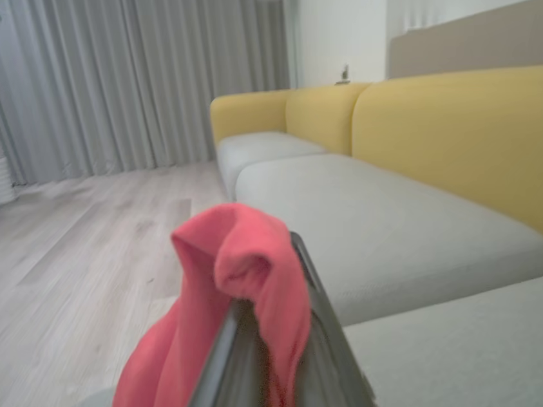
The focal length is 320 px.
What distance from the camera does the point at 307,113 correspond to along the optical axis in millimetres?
2139

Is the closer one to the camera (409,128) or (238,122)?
(409,128)

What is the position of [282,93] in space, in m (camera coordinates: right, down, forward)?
(0.096, -0.928, 2.708)

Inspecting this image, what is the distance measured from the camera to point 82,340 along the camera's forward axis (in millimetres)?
966

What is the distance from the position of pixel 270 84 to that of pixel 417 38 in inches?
86.92

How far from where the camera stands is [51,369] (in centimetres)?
86.0

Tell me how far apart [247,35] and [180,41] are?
0.673m

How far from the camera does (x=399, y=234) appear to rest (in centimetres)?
65.4

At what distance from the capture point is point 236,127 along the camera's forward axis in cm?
270.7

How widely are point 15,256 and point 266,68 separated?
2.837 m

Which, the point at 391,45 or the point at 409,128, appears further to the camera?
the point at 391,45

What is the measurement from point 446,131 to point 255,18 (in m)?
2.947

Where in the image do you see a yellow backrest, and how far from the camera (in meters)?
(510, 148), 0.757 meters

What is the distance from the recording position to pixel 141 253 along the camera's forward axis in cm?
150.9

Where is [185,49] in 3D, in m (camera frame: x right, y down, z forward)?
(-0.859, -1.536, 3.220)

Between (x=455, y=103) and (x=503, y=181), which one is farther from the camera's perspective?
(x=455, y=103)

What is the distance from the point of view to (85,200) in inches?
96.83

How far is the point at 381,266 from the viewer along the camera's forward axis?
57.1cm
